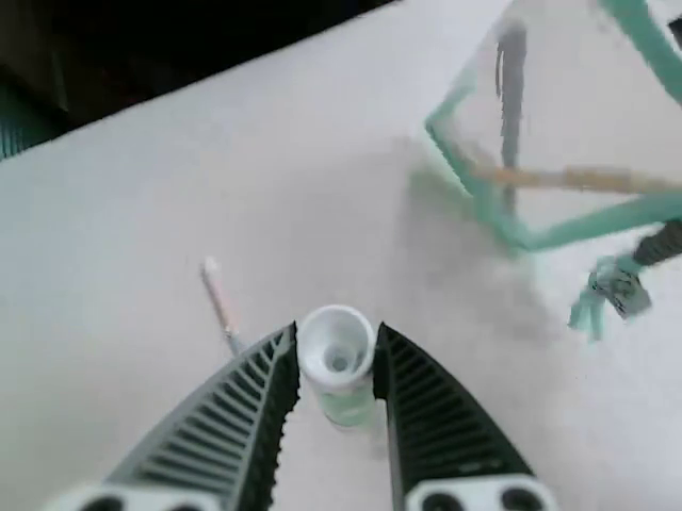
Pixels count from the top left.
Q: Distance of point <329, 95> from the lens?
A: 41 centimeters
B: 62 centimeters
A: A
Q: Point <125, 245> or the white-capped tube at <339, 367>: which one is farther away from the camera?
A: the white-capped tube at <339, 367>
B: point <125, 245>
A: B
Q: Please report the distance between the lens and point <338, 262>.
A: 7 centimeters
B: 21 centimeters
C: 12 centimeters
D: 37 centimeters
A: D
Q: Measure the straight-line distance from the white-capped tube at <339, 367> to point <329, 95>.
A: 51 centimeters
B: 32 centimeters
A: B
